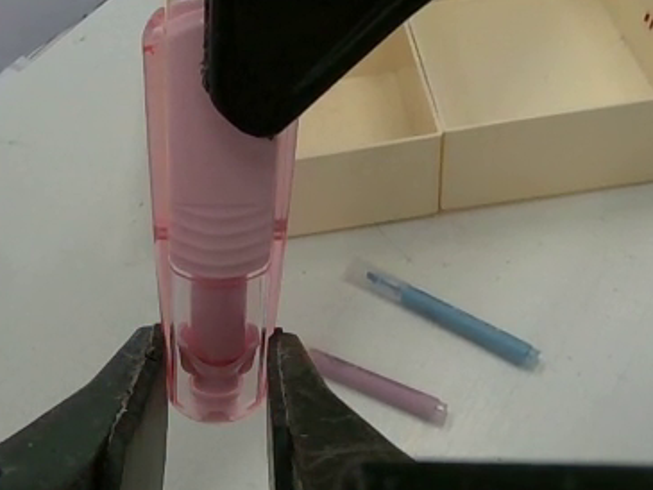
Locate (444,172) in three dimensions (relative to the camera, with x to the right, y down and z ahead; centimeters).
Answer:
(6.9, -4.3, 42.8)

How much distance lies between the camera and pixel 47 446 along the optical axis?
81mm

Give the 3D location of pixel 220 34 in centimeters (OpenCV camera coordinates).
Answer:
(-1.6, -3.1, 10.5)

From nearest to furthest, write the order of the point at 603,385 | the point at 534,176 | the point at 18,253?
the point at 603,385 → the point at 534,176 → the point at 18,253

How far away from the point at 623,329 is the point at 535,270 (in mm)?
57

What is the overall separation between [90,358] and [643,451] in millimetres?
306

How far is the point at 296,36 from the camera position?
10.6 cm

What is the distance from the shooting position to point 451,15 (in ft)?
1.900

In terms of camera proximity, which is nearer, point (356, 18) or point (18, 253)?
point (356, 18)

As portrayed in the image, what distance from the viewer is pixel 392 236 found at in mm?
452

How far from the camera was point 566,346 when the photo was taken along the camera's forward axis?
39.5 cm

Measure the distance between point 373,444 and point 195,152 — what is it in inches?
2.35

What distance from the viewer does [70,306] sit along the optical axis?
44.2 centimetres

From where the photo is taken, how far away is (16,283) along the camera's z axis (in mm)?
458

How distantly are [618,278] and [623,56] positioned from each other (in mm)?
194

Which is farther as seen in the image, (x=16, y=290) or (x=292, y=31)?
(x=16, y=290)

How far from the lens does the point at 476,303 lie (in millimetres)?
417

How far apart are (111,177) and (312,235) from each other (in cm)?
16.5

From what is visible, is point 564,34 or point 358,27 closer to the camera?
point 358,27

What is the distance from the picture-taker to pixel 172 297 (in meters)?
0.134

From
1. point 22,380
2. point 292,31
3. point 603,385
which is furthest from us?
point 22,380

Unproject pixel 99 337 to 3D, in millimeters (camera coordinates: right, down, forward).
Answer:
(-142, 58, 426)

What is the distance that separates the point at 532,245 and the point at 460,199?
51mm
